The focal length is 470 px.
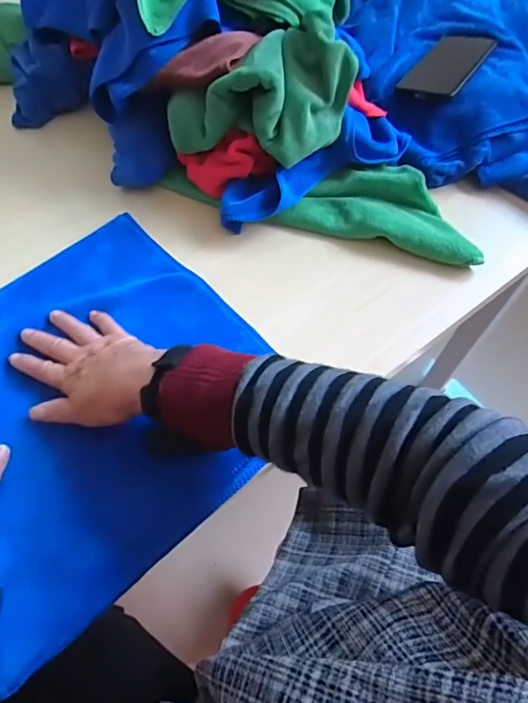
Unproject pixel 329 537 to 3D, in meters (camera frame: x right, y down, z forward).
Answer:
(0.078, 0.220, 0.561)

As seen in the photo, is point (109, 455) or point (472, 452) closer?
point (472, 452)

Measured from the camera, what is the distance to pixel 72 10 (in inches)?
23.96

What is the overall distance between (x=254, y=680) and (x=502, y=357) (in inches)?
74.24

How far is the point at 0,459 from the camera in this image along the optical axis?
15.87 inches

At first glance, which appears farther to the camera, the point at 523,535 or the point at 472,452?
the point at 472,452

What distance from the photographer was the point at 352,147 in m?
0.531

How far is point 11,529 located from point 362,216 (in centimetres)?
45.8

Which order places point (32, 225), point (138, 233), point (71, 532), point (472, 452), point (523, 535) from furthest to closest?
1. point (32, 225)
2. point (138, 233)
3. point (71, 532)
4. point (472, 452)
5. point (523, 535)

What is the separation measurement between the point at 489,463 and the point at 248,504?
97.7 cm

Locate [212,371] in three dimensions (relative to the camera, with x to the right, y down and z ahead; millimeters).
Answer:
(-37, 14, 336)

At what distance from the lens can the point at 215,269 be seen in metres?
0.539

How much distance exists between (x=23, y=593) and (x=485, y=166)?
65.9 cm

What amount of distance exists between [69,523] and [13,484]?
58 mm

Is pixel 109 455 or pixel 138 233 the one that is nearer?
pixel 109 455

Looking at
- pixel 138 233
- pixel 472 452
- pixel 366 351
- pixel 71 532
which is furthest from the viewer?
pixel 138 233

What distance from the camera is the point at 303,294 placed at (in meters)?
0.526

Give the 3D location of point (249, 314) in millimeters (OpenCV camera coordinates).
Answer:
(-16, -40, 514)

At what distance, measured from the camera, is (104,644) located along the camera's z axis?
23.09 inches

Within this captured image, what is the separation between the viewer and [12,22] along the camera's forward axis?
0.706m

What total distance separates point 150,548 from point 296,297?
11.45 inches

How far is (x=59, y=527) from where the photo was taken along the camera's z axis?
38.8cm

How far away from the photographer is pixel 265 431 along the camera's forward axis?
306mm
